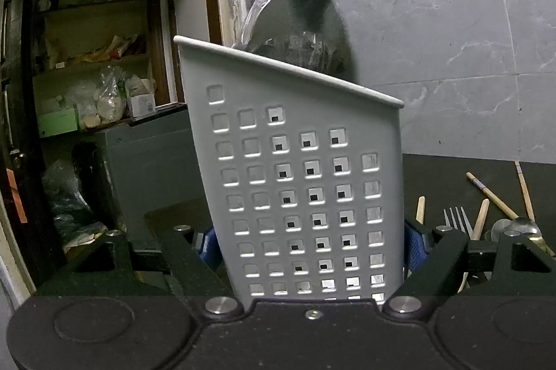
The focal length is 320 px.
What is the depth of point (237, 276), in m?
0.12
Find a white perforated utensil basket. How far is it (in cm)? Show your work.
Position in the image: (300, 151)
Opposite edges: (200, 171), (401, 166)
Span in the image = √((401 − 200)² + (171 − 166)²) = 201 px
True span ≈ 7.4 cm
Depth = focal length × true span ÷ span in the image = 320 × 7.4 ÷ 201 = 11.8 cm
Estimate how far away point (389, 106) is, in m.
0.10
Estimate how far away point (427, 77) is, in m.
0.55
